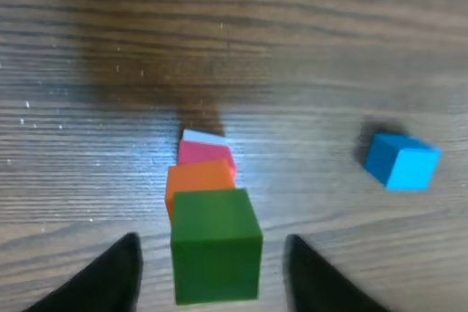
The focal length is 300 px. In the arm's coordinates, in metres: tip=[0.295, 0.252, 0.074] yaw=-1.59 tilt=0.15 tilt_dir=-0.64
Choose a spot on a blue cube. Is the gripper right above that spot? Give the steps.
Blue cube: at (402, 161)
Going straight down, the gripper lands at: (213, 247)
Offset right in the image ~ 0.113 m
Offset up in the image ~ 0.002 m
Image right, in the arm's axes = (cos(yaw), sin(yaw)) = (cos(-1.59), sin(-1.59)) = (-0.019, -1.000)
Image up, in the arm's axes = (-sin(yaw), cos(yaw)) = (1.000, -0.019)
Move = offset right * image right + offset up * image up = 0.113 * (-0.019, -1.000) + 0.002 * (1.000, -0.019) = (0.000, -0.113) m
Goal = tip + move = (0.295, 0.252) + (0.000, -0.113) = (0.295, 0.139) m
Distance to move = sqrt(0.000**2 + (-0.113)**2) = 0.113 m
Lined up (within 0.02 m)? 0.113 >= 0.02, so no
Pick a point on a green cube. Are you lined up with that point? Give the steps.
Green cube: at (216, 248)
Going straight down, the gripper lands at: (213, 247)
Offset right in the image ~ 0.000 m
Offset up in the image ~ 0.009 m
Image right, in the arm's axes = (cos(yaw), sin(yaw)) = (cos(-1.59), sin(-1.59)) = (-0.019, -1.000)
Image up, in the arm's axes = (-sin(yaw), cos(yaw)) = (1.000, -0.019)
Move = offset right * image right + offset up * image up = 0.000 * (-0.019, -1.000) + 0.009 * (1.000, -0.019) = (0.009, 0.000) m
Goal = tip + move = (0.295, 0.252) + (0.009, 0.000) = (0.304, 0.252) m
Distance to move = sqrt(0.009**2 + 0.000**2) = 0.009 m
Lined up (within 0.02 m)? 0.009 < 0.02, so yes
